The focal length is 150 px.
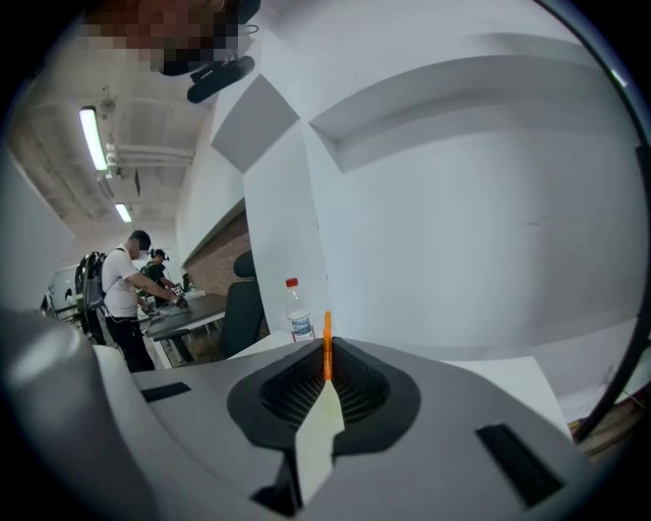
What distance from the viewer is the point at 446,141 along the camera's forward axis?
0.306 meters

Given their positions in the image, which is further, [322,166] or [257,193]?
[257,193]

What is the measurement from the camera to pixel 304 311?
0.368m

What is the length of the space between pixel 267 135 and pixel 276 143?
1.90 inches

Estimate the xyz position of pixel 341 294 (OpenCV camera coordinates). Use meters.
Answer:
(0.039, 0.097, 0.419)

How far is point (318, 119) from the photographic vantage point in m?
0.380

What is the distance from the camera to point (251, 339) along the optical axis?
643 millimetres

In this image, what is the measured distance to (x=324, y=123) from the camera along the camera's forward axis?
1.317 feet

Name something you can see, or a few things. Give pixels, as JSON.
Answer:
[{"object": "orange stick", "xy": [329, 356]}]

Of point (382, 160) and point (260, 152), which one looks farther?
point (260, 152)

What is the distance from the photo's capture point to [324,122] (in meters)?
0.397

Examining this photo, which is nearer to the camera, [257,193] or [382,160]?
[382,160]

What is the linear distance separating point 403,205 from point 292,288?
0.390m

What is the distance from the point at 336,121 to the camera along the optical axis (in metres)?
0.397

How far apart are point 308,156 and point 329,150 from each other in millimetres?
135

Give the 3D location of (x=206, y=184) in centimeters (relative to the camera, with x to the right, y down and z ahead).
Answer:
(-107.1, -66.9, 108.1)

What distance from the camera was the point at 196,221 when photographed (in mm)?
1366

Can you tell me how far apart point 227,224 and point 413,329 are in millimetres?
1341
